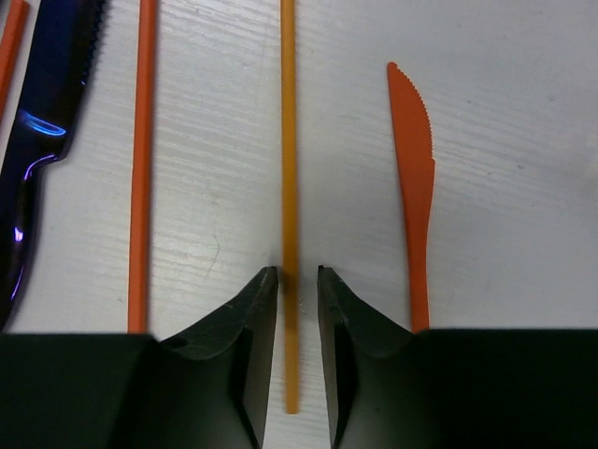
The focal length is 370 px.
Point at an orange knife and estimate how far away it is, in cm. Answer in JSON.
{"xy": [412, 131], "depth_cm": 13.4}
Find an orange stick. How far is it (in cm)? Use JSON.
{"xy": [146, 70], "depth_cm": 12.6}
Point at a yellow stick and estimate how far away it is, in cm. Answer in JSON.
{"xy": [290, 133], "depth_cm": 13.5}
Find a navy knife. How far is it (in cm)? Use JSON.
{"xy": [67, 23], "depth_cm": 12.2}
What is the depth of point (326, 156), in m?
0.14
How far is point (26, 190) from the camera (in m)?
0.14
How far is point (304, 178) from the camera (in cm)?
14.0
